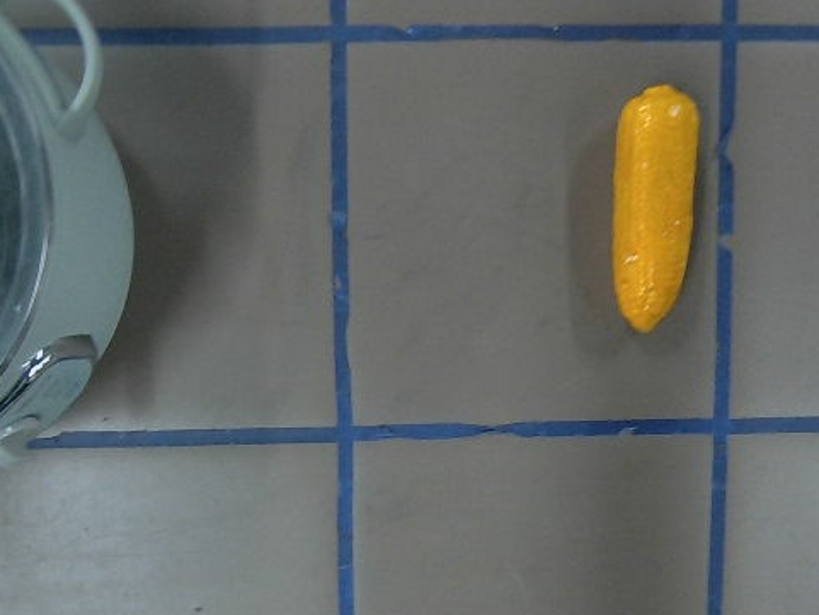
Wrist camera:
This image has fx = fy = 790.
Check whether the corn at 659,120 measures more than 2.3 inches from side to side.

no

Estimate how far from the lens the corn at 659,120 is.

441 millimetres

